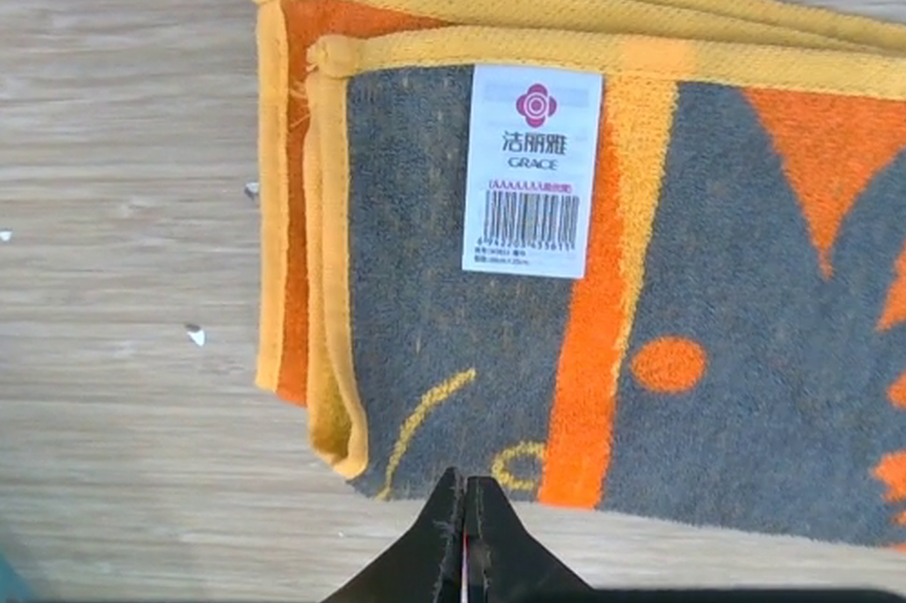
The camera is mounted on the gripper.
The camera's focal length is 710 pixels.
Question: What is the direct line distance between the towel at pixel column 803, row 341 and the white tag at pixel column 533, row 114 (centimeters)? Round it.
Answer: 9cm

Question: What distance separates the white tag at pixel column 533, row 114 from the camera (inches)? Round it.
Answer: 7in

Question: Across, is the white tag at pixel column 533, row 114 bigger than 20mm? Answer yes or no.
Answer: yes

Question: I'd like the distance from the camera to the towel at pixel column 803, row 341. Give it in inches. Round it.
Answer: 7in

